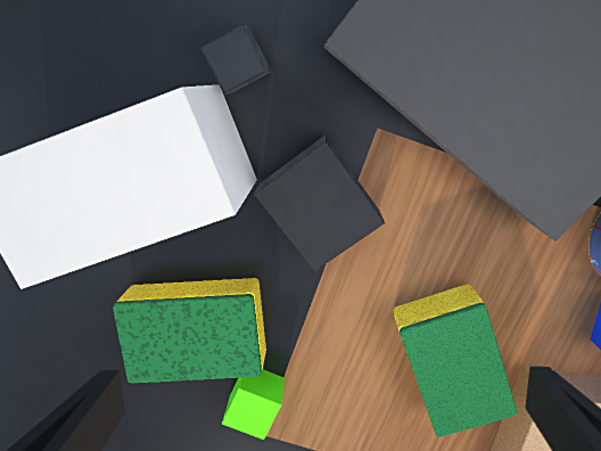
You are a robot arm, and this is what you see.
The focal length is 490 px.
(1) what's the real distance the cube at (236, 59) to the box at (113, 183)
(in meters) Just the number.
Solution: 0.113
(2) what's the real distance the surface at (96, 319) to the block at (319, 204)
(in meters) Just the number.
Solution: 0.218
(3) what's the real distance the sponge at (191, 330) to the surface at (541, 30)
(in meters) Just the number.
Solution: 0.311
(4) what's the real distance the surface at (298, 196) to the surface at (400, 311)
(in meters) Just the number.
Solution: 0.129
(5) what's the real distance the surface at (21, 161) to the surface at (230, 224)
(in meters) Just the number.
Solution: 0.152
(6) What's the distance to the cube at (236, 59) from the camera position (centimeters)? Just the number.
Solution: 31.8
